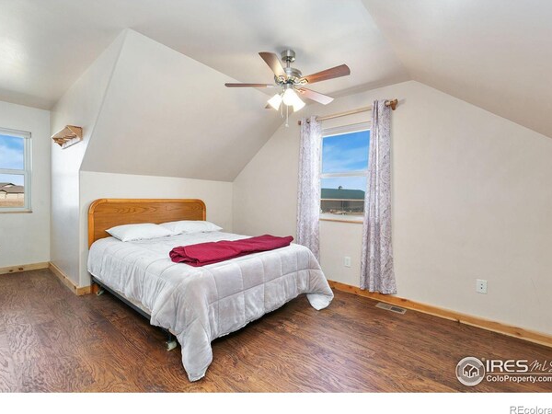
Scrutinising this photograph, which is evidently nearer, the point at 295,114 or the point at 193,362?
the point at 193,362

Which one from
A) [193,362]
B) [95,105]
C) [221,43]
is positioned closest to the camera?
[193,362]

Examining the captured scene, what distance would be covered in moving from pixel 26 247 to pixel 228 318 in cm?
380

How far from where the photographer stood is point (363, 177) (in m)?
3.26

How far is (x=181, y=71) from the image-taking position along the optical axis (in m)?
2.63

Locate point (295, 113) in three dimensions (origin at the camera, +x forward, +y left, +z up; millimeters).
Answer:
(3742, -280, 1328)

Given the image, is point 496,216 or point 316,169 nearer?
point 496,216

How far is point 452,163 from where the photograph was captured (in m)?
2.59

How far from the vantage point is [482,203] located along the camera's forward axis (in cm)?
243

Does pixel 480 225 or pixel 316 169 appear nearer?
pixel 480 225

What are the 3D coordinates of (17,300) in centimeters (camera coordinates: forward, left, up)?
(279, 275, -100)

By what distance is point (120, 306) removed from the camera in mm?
2690

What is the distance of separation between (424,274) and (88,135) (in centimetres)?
383

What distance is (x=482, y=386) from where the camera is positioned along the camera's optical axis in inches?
63.8

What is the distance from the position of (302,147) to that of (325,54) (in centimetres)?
133

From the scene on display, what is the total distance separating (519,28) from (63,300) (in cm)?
419

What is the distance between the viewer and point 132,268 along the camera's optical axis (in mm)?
2195

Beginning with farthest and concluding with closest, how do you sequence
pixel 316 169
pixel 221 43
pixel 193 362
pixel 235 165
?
1. pixel 235 165
2. pixel 316 169
3. pixel 221 43
4. pixel 193 362

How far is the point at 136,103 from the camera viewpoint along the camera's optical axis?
2697 millimetres

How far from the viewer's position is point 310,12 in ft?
5.97

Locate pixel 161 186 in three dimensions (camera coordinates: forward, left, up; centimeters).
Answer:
(381, 166, 30)

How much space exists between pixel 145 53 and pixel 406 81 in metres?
2.59

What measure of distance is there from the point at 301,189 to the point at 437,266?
69.7 inches
